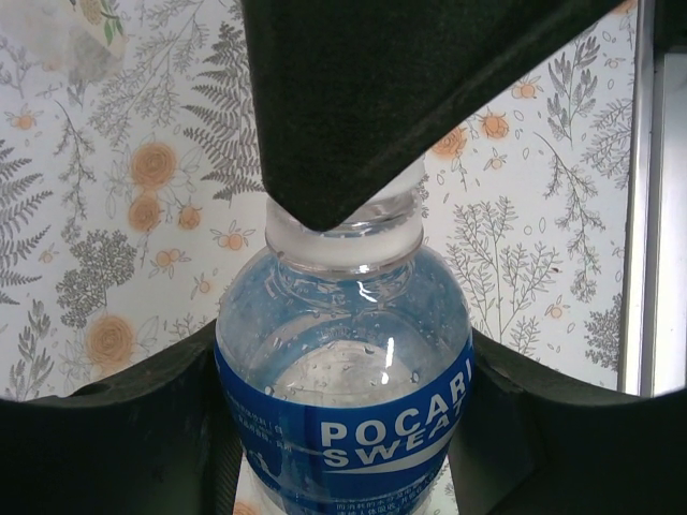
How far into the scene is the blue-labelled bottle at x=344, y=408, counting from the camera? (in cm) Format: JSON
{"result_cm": 7.9}
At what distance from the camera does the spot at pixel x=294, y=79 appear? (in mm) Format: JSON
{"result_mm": 63}
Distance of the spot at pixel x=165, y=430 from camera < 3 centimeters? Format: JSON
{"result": false}
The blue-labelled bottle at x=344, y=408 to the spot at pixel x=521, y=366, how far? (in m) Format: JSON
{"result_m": 0.041}
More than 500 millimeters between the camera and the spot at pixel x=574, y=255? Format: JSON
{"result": false}
